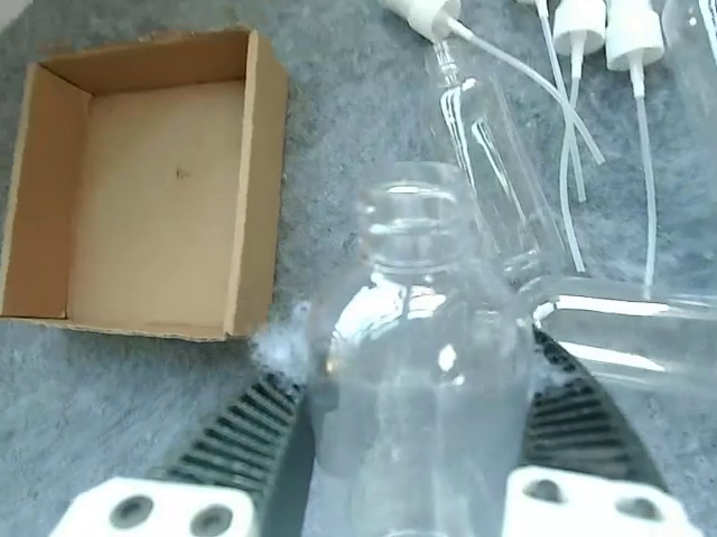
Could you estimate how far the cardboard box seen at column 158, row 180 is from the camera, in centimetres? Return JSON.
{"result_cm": 30.6}
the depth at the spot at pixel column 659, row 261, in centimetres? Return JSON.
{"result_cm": 22.0}
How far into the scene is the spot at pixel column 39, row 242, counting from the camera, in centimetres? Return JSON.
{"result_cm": 29.8}
